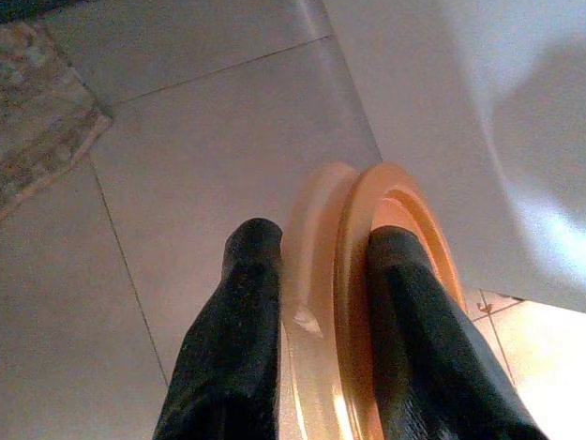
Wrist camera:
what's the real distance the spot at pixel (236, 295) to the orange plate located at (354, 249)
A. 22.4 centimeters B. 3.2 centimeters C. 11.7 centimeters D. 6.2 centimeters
B.
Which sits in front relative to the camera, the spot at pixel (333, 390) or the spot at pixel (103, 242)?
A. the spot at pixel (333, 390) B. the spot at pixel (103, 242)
A.
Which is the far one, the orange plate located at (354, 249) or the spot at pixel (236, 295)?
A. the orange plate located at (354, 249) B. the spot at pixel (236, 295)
A.
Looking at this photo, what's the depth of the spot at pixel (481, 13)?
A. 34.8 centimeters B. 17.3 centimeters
A.
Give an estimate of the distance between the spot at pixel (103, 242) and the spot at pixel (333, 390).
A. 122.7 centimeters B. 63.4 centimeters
B.
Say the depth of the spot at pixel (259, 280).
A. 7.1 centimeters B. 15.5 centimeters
A.
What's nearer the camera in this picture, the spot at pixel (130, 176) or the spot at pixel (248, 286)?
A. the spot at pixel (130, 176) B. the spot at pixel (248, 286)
B.
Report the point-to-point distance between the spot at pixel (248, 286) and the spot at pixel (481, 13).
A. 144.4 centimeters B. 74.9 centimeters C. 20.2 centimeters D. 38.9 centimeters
D.
